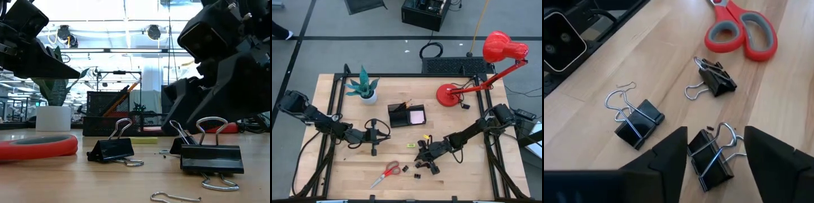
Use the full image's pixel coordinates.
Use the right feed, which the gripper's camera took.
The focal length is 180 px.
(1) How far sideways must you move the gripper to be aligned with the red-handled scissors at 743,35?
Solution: Right: 3.2 centimetres.
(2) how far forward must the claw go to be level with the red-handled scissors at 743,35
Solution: 8.9 centimetres.
